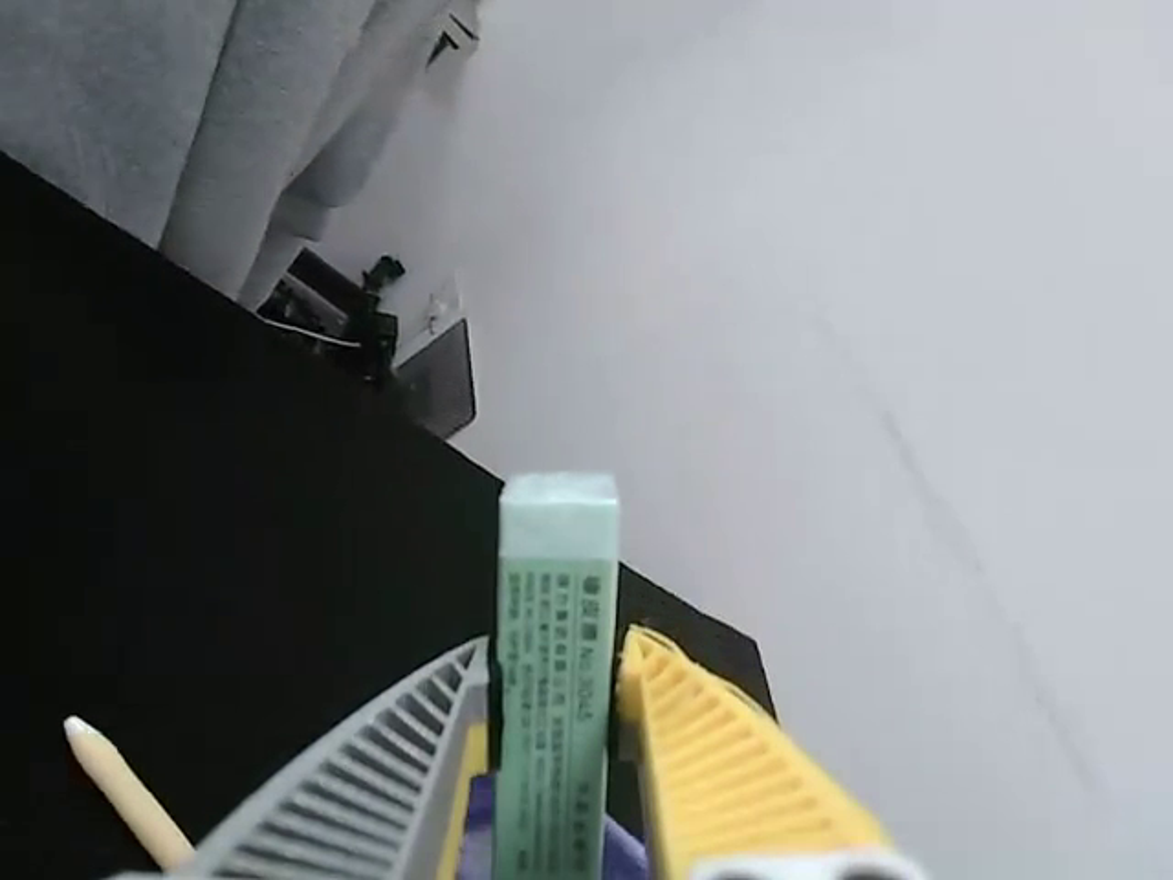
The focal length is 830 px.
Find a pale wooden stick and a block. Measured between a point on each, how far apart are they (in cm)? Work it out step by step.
Pale wooden stick: pixel (120, 798), depth ~ 28.8 cm
Block: pixel (558, 660), depth ~ 12.2 cm
Offset in the image plane ~ 17.9 cm
Depth offset = 28.8 - 12.2 = 16.6 cm
Total distance = sqrt(offset in the image plane**2 + depth offset**2) = sqrt(17.9**2 + 16.6**2) = 24.4 cm
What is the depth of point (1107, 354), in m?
0.700
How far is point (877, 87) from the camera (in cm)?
99.4
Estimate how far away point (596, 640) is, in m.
0.122
